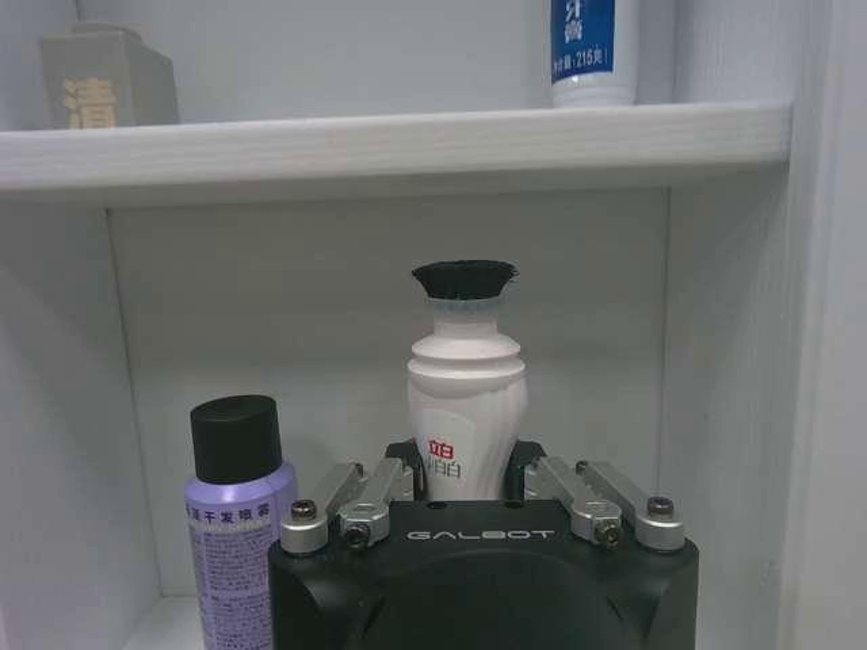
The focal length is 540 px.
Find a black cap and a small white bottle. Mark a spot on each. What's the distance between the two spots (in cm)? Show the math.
Black cap: at (236, 432), depth ≈ 21.3 cm
Small white bottle: at (594, 33), depth ≈ 20.3 cm
Offset across the image ≈ 20.9 cm
Depth offset = 21.3 - 20.3 = 1.0 cm
Straight-line distance = sqrt(offset across the image^2 + depth offset^2) = sqrt(20.9^2 + 1.0^2) = 20.9 cm
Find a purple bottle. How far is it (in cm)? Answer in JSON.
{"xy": [241, 490], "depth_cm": 21.3}
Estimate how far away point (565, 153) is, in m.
0.167
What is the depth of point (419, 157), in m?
0.168
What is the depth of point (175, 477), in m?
0.289
